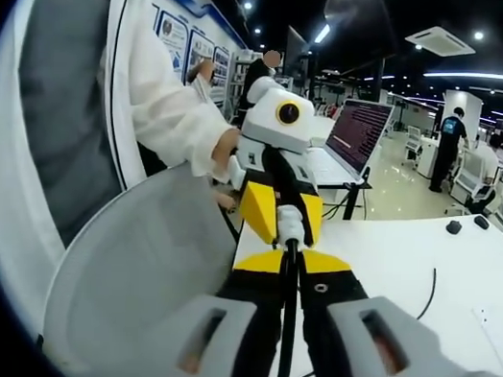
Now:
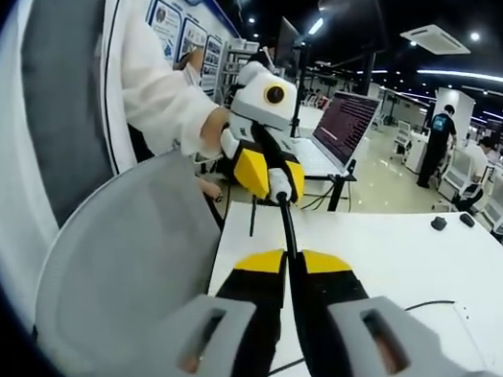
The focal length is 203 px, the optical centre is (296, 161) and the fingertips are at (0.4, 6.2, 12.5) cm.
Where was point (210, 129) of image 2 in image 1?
[221, 151]
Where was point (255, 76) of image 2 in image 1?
[266, 93]
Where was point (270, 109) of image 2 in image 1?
[283, 130]
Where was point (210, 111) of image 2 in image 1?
[221, 134]
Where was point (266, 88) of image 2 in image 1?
[278, 106]
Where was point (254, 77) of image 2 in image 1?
[265, 94]
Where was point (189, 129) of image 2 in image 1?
[200, 151]
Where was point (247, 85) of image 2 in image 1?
[257, 104]
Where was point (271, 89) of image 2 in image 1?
[283, 107]
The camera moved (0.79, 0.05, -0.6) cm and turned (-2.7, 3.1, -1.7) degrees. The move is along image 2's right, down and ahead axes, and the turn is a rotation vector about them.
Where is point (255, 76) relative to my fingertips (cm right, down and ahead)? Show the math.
In image 1: (266, 93)
Lens distortion: small
Without the rotation = (266, 93) rotated by (2.7, -3.1, 1.7) degrees = (256, 80)
Parallax in y = 80 - 76 = 4 px, too small to triangulate
Depth by eye ≈ 23.4 cm
Right of the camera ≈ -5.0 cm
Down from the camera ≈ -10.6 cm
Offset = (right, down, depth) - fingertips = (-5.0, -10.6, 23.4) - (0.4, 6.2, 12.5) = (-5.4, -16.8, 10.9) cm
Between the fingers? no
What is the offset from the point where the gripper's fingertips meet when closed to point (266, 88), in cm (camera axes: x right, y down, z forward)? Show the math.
In image 1: (278, 106)
Lens distortion: small
Without the rotation = (278, 106) rotated by (2.7, -3.1, 1.7) degrees = (268, 95)
Parallax in y = 95 - 88 = 7 px, too small to triangulate
Depth by eye ≈ 23.3 cm
Right of the camera ≈ -3.6 cm
Down from the camera ≈ -8.8 cm
Offset = (right, down, depth) - fingertips = (-3.6, -8.8, 23.3) - (0.4, 6.2, 12.5) = (-4.0, -15.0, 10.8) cm
Between the fingers? no
